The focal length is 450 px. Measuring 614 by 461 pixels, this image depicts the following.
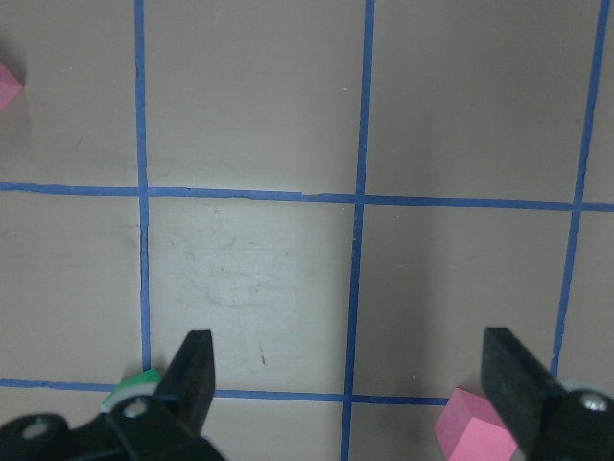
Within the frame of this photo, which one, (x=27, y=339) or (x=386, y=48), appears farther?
(x=27, y=339)

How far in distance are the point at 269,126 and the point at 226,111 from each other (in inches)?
1.86

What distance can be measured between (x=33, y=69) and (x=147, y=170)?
157mm

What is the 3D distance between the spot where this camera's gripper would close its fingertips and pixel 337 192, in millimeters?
342

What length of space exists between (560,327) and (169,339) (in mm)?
453

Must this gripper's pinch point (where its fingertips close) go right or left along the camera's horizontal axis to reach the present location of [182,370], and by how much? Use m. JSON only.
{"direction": "left", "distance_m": 0.046}

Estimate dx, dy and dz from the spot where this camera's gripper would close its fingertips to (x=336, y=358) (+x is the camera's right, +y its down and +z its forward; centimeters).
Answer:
(1.4, 11.3, 36.6)

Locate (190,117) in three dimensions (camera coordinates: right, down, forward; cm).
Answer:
(-13.3, -11.9, 48.1)

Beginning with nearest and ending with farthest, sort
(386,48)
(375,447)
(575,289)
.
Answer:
(386,48) → (575,289) → (375,447)

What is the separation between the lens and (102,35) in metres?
0.467

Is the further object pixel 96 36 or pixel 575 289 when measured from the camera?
pixel 575 289

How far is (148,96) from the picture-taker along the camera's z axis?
477 mm

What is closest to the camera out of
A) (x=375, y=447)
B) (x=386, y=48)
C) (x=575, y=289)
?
(x=386, y=48)

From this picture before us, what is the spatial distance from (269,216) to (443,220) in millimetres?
193

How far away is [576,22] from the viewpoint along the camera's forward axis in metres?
0.461

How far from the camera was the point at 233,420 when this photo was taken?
1.771ft

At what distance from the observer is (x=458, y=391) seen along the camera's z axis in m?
0.520

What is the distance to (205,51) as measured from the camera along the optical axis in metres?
0.469

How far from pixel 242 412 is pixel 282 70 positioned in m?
0.396

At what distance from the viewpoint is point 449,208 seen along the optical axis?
494 mm

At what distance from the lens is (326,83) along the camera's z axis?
0.473m

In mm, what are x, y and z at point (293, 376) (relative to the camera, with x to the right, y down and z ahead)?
(-26, 175, 529)

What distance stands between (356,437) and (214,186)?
1.122ft

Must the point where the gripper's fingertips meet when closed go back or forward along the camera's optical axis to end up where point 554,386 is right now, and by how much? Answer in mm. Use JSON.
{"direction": "back", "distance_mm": 51}

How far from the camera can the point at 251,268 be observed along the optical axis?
0.508 metres

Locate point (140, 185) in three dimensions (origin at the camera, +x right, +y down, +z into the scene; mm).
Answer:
(-192, -47, 493)

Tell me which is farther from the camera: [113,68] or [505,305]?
[505,305]
